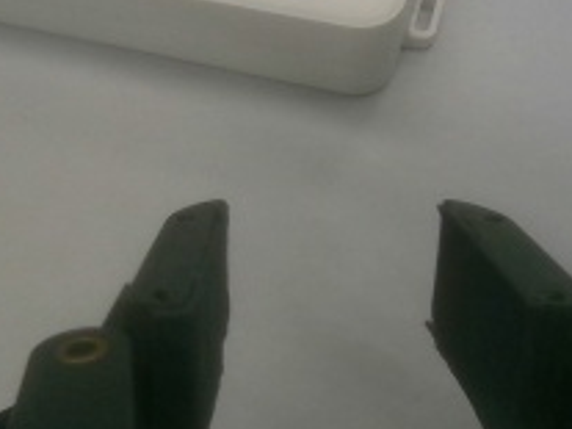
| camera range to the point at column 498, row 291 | 0.079 meters |
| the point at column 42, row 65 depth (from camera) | 0.189 meters |
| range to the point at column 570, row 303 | 0.071 meters |
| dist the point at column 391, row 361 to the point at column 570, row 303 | 0.076 meters |
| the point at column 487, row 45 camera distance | 0.187 meters |
